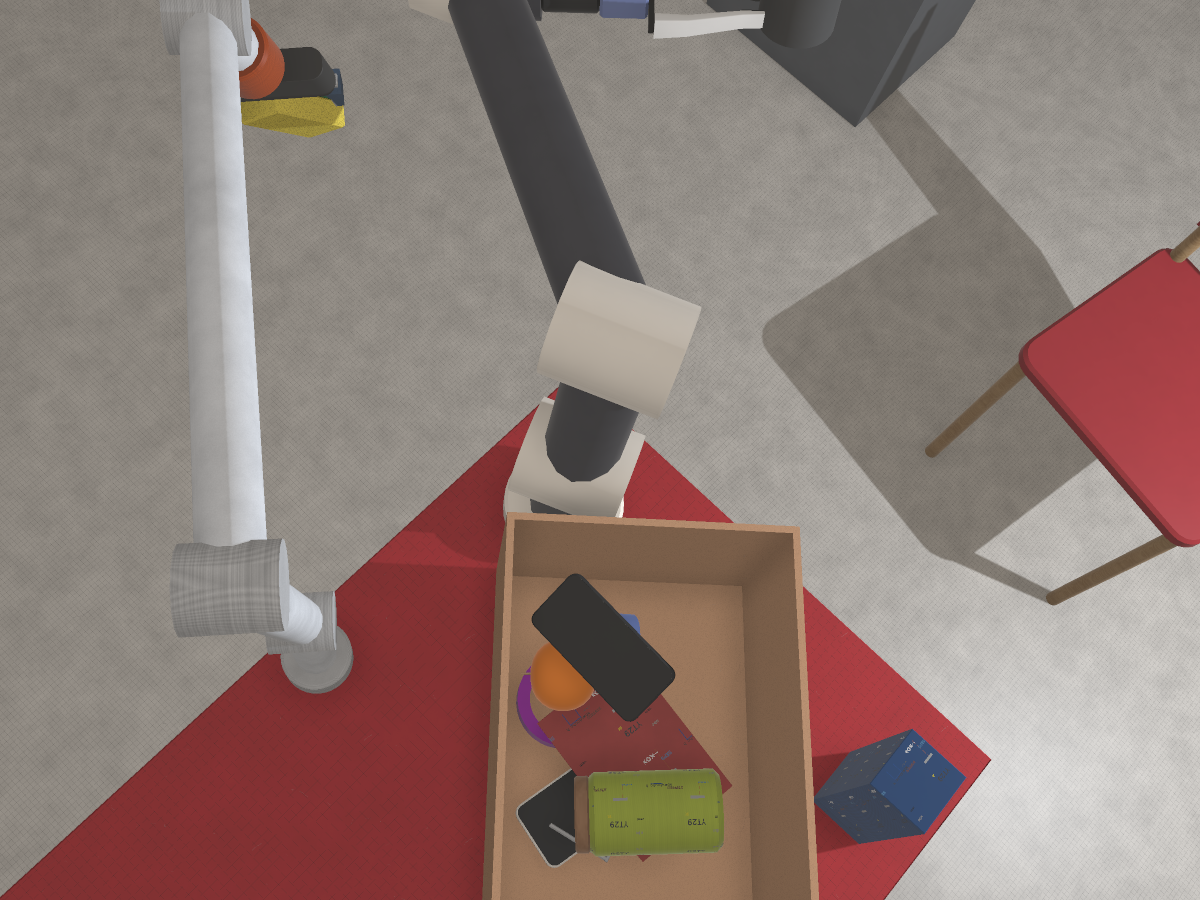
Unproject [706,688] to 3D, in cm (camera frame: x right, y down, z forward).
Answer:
(12.3, 27.4, 137.2)

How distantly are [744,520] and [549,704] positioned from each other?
1191 millimetres

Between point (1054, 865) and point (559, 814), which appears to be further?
point (1054, 865)

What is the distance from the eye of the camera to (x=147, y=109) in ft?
8.323

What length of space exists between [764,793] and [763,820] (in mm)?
28

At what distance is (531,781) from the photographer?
130.9 cm

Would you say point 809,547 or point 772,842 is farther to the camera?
point 809,547

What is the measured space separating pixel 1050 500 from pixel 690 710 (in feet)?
4.642

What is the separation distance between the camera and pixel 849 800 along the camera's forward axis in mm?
1247

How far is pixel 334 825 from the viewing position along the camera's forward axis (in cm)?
127.0

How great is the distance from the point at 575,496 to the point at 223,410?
0.520 metres

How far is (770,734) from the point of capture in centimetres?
126.1

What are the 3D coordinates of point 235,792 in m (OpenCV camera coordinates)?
(-0.388, 0.364, 1.269)

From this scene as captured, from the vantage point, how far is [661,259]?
2570 millimetres

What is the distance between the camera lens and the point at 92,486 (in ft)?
7.329

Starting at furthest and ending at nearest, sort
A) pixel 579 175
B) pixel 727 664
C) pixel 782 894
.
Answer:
pixel 727 664 > pixel 782 894 > pixel 579 175

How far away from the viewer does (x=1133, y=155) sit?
284.2 cm
